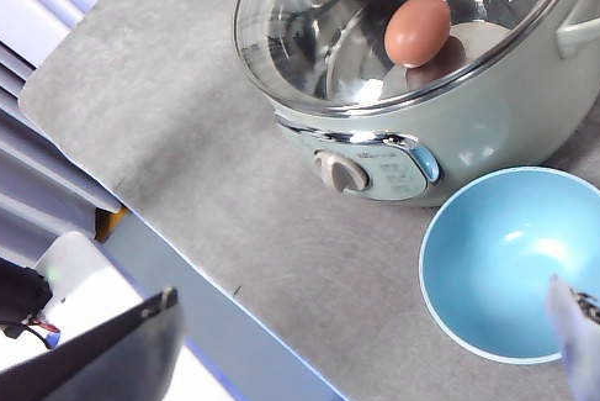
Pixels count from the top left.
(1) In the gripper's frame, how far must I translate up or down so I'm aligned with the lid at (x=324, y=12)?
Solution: The gripper should go 4.8 cm up.
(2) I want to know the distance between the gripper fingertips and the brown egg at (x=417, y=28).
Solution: I'd put it at 29.7 cm.
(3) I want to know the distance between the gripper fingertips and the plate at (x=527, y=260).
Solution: I'd put it at 25.6 cm.
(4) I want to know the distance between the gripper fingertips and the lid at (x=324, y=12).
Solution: I'd put it at 34.5 cm.
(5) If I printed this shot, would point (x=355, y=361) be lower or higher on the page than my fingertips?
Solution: Point (x=355, y=361) is lower in the shot.
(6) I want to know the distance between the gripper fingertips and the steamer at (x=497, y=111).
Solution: I'd put it at 21.5 cm.
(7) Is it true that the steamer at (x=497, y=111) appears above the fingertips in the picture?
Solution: Yes.
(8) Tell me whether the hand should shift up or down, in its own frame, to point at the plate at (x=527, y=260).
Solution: Go down.
